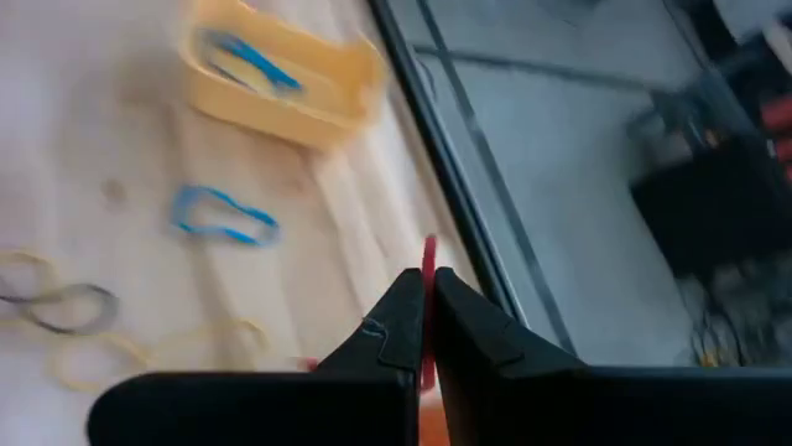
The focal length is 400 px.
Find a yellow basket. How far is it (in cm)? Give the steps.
Pixel: (314, 117)
Edge pixels: (180, 46), (379, 104)
Apparent size = √((379 − 180)² + (104 − 46)²) = 207 px
Physical size ≈ 15.1 cm
Distance = focal length × physical size ÷ apparent size = 400 × 15.1 ÷ 207 = 29.2 cm
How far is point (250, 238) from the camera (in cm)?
29.7
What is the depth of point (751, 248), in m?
1.91
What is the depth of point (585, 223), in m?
2.05
